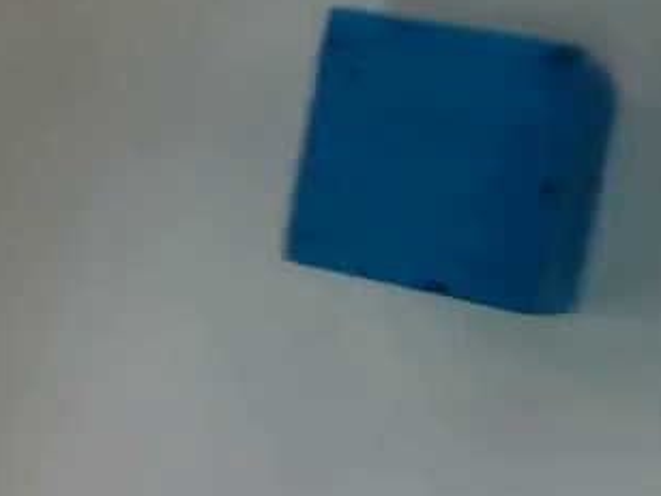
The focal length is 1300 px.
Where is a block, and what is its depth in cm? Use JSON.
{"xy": [447, 162], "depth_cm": 24.3}
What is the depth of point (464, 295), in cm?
24.3
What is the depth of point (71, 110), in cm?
31.3
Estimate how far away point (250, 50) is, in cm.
30.1
